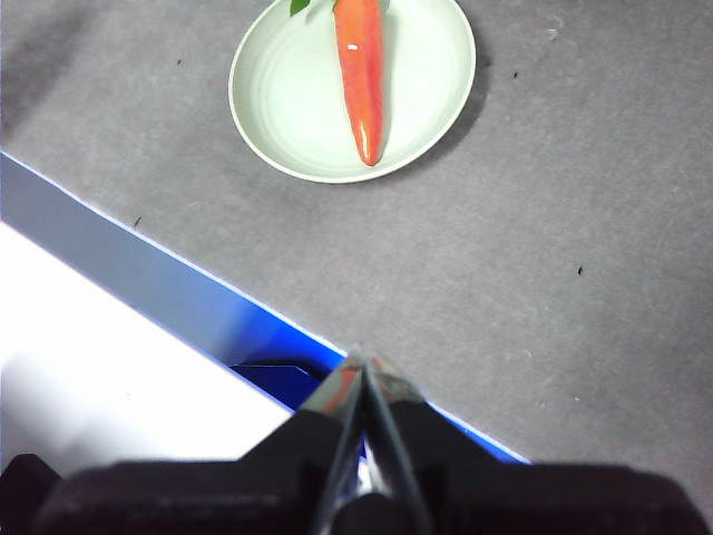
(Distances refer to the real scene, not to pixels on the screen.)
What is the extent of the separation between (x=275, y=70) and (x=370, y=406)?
0.382 meters

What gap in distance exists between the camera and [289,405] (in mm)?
389

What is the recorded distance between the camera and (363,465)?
151 mm

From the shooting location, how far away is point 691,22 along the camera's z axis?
37.5 centimetres

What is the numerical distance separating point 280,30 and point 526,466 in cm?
44.7

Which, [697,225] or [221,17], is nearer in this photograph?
[697,225]

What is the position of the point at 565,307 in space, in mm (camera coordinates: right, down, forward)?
(132, 27, 333)

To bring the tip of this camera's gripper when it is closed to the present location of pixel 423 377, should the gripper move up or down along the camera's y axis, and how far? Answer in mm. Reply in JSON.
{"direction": "down", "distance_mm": 49}

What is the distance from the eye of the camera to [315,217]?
1.264ft

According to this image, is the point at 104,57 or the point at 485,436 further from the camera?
the point at 104,57

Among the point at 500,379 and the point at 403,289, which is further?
the point at 403,289

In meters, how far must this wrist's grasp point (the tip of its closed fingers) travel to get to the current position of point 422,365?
0.213

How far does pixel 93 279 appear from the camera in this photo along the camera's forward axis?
41.3 centimetres

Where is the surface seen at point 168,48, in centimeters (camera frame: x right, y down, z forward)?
(-17.9, -19.8, 45.9)

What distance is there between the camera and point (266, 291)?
0.375 m

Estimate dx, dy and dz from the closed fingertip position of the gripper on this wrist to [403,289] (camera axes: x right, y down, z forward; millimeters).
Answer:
(27, -9, 223)

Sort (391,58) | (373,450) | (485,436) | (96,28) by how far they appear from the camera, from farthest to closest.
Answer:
(96,28) > (391,58) > (485,436) > (373,450)

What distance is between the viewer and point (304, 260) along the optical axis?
377 mm

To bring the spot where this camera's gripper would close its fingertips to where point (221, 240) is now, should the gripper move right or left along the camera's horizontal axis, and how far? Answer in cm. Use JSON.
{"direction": "left", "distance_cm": 11.3}

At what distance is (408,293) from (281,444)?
27.6 cm

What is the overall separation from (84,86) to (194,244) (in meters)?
0.204

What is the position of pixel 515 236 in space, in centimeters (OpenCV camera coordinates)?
(10.5, -2.0, 35.3)

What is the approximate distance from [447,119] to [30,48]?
41.9 cm

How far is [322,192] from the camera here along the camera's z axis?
0.391 m

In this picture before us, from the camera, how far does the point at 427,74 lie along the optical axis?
401mm

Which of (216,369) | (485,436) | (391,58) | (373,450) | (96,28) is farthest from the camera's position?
(96,28)

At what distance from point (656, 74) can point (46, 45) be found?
1.776 ft
